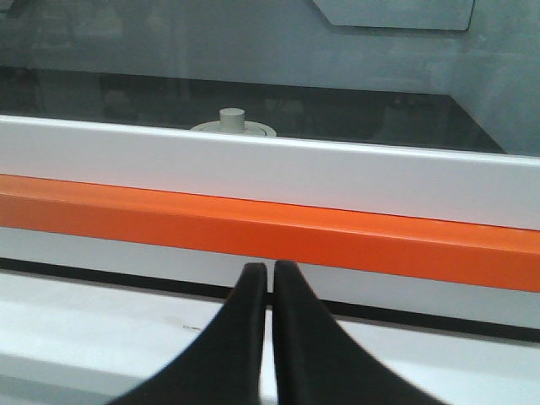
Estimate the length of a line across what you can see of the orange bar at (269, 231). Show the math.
Real size: about 3.1 cm
Opposite edges: (267, 256), (273, 203)
Size in the image = sqrt((273 - 267)^2 + (256 - 203)^2) = 53 px
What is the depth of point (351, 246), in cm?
23.0
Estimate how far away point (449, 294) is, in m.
0.25
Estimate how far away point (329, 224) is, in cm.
23.3
